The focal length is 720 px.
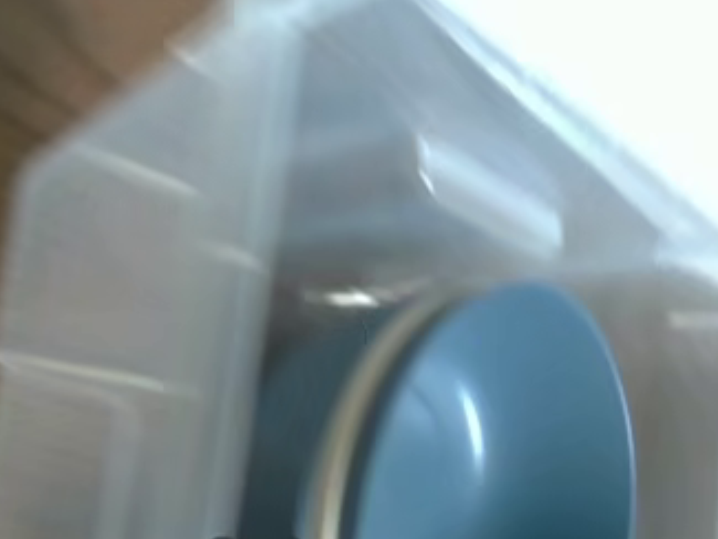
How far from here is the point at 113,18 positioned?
10.00 inches

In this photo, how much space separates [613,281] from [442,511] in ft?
0.388

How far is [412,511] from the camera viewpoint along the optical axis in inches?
11.75

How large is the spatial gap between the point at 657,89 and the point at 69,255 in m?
0.351

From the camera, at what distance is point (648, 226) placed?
280mm

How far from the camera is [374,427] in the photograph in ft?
0.671

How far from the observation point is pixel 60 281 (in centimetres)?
22.9

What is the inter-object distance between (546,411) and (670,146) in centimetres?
27.1

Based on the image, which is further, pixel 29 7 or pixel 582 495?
pixel 582 495

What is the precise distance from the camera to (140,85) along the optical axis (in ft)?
0.853

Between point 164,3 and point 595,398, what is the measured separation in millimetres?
226

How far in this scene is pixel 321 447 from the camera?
0.200 metres

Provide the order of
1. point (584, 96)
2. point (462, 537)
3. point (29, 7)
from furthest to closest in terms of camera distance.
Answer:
point (584, 96) → point (462, 537) → point (29, 7)

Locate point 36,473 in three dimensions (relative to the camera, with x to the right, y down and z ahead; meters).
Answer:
(-0.105, 0.067, 0.218)

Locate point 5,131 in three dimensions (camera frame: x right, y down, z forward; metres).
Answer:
(-0.114, -0.045, 0.219)

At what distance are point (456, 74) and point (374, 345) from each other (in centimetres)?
8.0

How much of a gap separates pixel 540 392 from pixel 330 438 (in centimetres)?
12.6

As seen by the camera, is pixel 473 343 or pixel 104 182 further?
pixel 473 343

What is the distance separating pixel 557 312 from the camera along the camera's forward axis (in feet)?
0.898

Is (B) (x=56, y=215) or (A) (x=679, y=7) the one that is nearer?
(B) (x=56, y=215)

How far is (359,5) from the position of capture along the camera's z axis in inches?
6.13

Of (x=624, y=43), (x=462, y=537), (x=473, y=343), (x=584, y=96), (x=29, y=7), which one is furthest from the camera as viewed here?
(x=584, y=96)

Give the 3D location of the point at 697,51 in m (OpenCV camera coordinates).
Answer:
(0.169, -0.110, 0.408)
